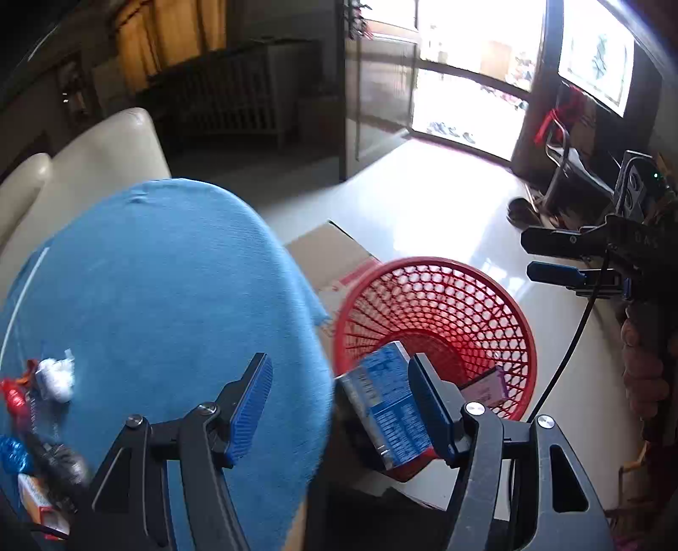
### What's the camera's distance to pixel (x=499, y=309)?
296 mm

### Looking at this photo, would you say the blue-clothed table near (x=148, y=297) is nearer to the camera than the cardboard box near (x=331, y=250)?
yep

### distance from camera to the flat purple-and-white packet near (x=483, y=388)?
268 mm

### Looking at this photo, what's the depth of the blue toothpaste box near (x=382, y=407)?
181 mm

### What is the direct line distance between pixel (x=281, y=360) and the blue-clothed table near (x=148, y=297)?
179 mm

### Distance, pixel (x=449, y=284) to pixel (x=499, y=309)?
79 mm

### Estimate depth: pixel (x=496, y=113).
1480 mm

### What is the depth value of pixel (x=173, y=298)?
236 mm

